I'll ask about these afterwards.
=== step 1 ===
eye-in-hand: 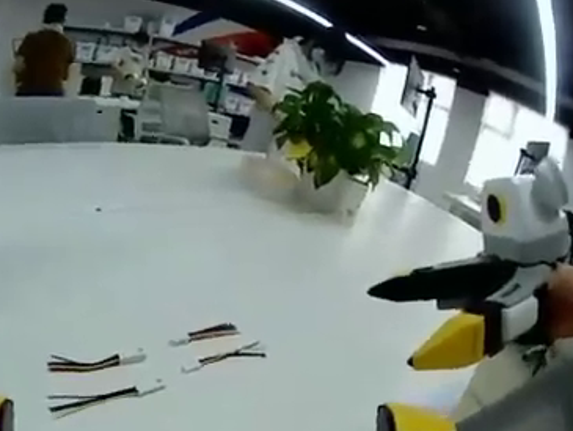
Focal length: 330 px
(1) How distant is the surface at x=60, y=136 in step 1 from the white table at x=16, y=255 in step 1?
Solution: 79.3cm
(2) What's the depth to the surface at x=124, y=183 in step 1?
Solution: 68.0cm
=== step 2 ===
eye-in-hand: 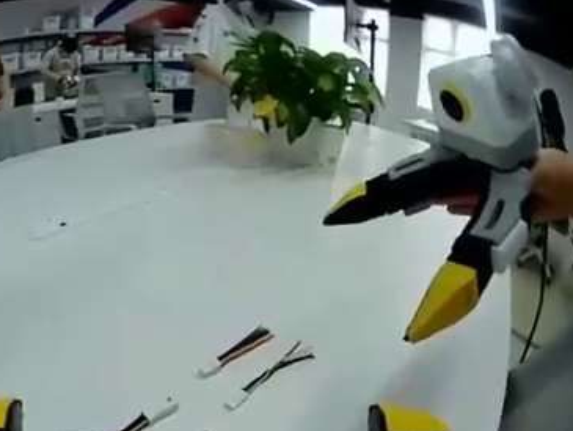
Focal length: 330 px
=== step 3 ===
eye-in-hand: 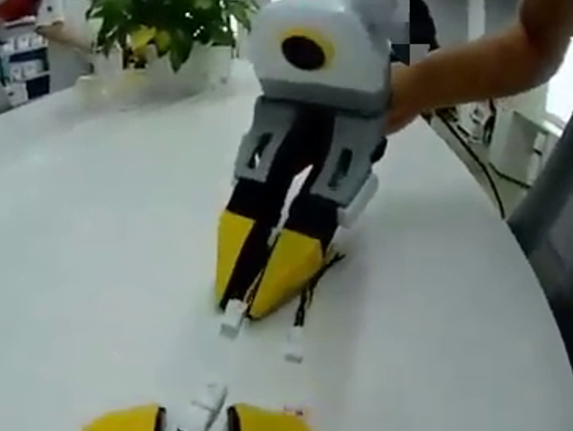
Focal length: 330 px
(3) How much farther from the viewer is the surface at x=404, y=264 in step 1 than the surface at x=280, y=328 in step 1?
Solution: 34.1cm
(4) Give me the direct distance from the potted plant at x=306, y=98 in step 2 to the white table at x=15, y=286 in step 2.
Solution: 66.4cm
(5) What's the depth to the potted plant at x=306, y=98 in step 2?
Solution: 72.0cm
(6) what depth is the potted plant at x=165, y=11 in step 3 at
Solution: 53.9cm
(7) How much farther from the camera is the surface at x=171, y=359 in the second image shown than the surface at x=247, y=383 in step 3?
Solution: 10.8cm
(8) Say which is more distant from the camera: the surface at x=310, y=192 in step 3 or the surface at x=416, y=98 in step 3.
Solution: the surface at x=416, y=98 in step 3
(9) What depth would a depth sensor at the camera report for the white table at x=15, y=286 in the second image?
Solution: 27.1cm
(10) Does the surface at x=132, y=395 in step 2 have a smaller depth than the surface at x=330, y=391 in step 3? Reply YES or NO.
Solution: NO
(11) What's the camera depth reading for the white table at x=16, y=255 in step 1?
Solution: 32.3cm
